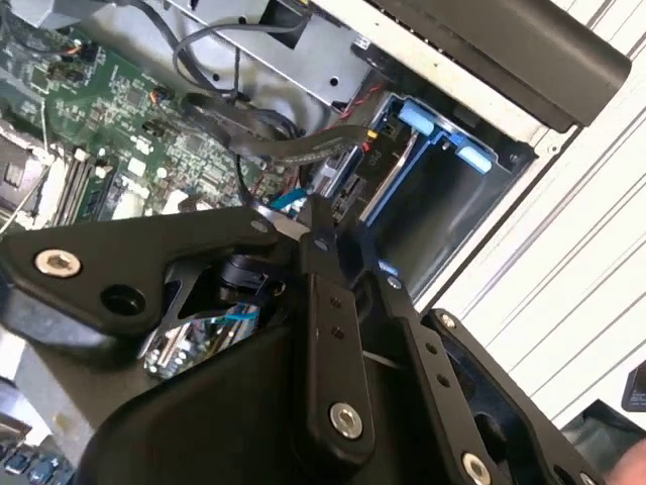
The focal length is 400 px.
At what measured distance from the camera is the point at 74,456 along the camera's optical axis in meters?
0.063

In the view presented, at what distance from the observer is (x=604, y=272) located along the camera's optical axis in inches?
13.93

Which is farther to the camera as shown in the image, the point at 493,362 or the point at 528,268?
the point at 528,268

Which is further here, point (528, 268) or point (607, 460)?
point (607, 460)

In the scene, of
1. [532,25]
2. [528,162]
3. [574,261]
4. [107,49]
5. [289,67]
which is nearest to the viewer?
[532,25]

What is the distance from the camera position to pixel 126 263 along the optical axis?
7.8 centimetres

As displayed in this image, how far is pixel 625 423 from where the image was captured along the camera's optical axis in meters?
0.577

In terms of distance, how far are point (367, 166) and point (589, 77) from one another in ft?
0.311

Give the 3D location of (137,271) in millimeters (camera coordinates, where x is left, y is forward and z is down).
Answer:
(36, 77, 6)

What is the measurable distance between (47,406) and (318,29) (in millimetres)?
216

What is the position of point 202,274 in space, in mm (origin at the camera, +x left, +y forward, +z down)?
(31, 104, 9)

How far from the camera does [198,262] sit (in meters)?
0.094

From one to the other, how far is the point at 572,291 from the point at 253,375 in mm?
377

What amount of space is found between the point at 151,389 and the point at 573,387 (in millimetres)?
459

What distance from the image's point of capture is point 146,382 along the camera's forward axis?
0.071 meters

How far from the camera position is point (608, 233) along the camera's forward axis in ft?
1.119

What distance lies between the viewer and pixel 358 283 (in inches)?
5.13
